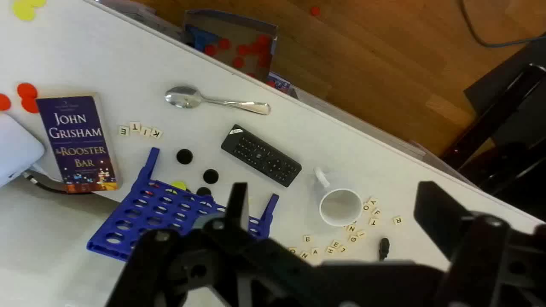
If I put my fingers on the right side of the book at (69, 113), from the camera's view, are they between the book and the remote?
Yes.

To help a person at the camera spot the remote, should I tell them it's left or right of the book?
Right.

